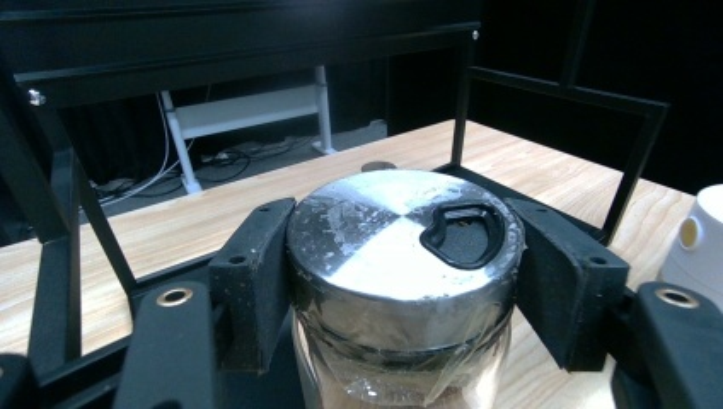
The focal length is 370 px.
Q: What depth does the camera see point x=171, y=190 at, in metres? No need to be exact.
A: 1.74 m.
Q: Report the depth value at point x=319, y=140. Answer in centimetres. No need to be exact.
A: 219 cm.
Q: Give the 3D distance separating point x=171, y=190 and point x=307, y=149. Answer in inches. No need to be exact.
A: 29 in.
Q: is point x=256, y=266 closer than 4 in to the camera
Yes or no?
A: Yes.
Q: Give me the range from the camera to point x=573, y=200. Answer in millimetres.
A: 395 mm.
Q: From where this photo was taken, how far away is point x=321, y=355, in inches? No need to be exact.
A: 3 in.
